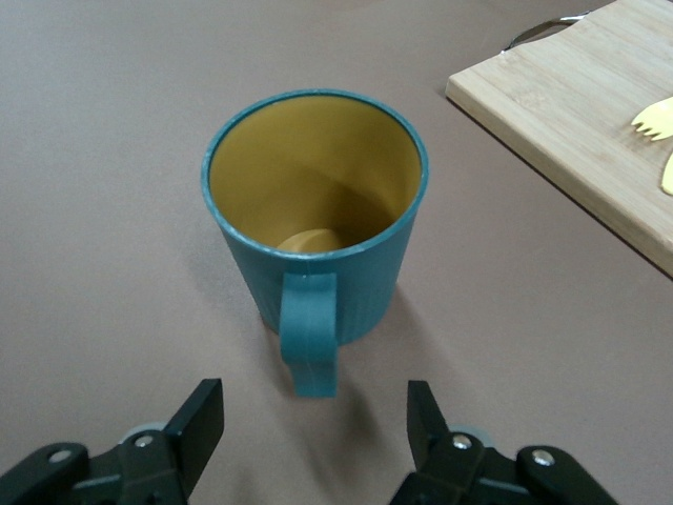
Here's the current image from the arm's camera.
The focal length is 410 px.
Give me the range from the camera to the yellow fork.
10.7 inches.
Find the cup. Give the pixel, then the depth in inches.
[315, 215], 9.3 inches
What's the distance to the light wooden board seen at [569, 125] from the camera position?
10.9 inches.
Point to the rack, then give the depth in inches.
Not in the image.
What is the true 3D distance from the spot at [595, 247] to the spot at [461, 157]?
4.0 inches.
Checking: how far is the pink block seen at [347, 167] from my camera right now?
Not in frame.
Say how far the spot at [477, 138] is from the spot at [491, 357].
6.4 inches.
